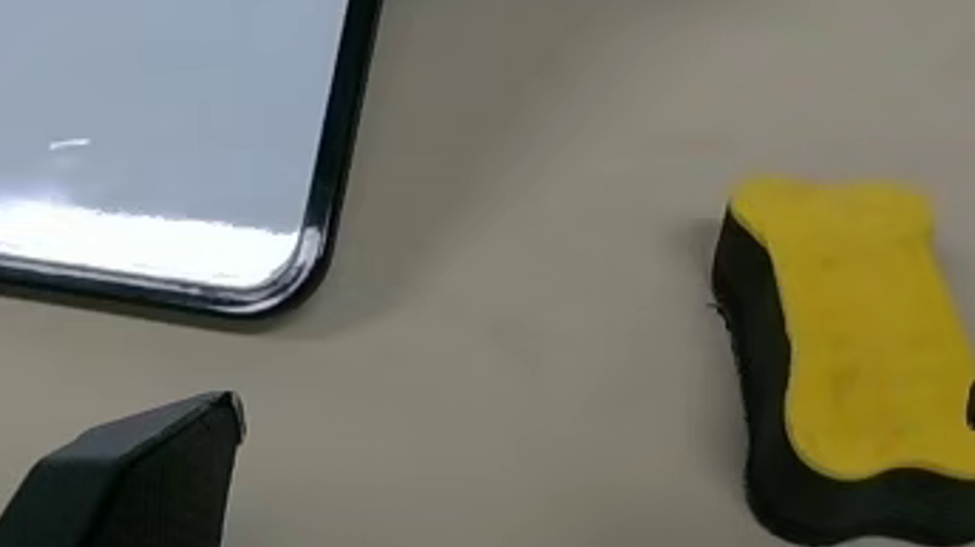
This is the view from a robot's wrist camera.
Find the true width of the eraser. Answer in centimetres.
3.6 cm
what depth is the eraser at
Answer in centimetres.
17.6 cm
